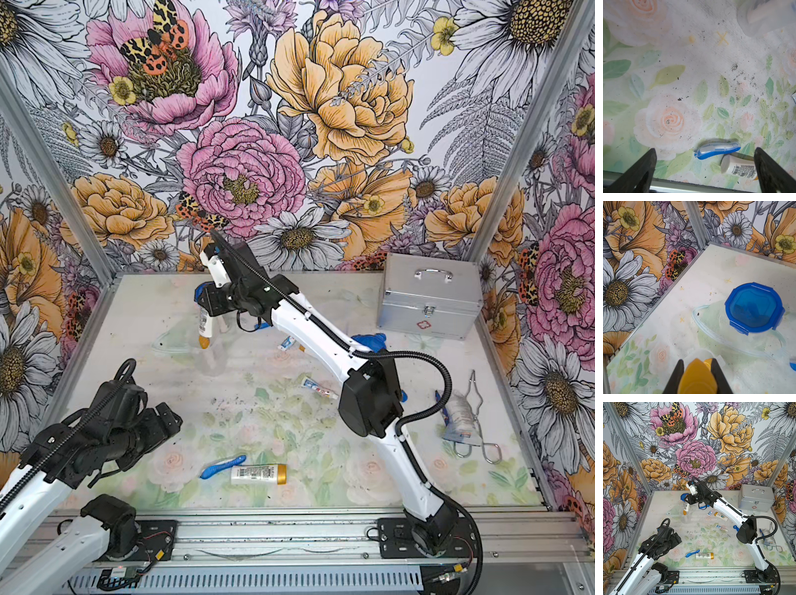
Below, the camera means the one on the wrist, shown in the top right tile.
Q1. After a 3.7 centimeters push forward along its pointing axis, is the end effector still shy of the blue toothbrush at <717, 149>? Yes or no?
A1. yes

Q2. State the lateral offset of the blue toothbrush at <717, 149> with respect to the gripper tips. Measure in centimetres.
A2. 2.2 centimeters right

